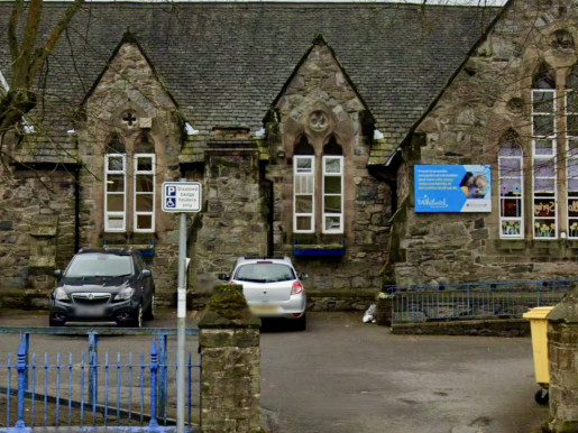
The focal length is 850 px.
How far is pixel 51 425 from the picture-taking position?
29.3 ft

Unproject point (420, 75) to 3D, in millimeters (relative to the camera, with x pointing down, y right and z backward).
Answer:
(-4302, 4006, -25734)

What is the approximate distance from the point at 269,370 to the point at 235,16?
17.3m

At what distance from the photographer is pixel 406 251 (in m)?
19.7

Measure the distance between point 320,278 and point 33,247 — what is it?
7449 millimetres

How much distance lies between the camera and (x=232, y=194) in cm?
2183

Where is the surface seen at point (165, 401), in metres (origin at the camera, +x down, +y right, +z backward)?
(1.91, -1.27, -8.96)

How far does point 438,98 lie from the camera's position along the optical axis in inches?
772

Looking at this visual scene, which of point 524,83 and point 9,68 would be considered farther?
point 9,68

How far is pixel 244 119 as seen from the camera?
24305 millimetres

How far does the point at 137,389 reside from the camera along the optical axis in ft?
39.0

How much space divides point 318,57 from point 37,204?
330 inches

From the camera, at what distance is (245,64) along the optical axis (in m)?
26.4

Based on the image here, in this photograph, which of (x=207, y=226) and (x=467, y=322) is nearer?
(x=467, y=322)

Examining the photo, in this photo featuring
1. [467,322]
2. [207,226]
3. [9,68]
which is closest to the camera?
[467,322]

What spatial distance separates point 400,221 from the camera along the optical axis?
19.7m

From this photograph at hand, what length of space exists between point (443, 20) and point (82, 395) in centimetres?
2213

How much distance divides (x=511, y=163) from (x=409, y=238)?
3.21 metres

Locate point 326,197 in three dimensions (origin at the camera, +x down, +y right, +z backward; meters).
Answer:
(-0.51, 1.02, -23.23)

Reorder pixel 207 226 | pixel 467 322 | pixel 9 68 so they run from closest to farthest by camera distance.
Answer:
pixel 467 322 < pixel 207 226 < pixel 9 68

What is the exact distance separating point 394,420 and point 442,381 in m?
2.51

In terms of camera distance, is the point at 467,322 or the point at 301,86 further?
the point at 301,86

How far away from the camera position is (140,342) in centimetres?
1626
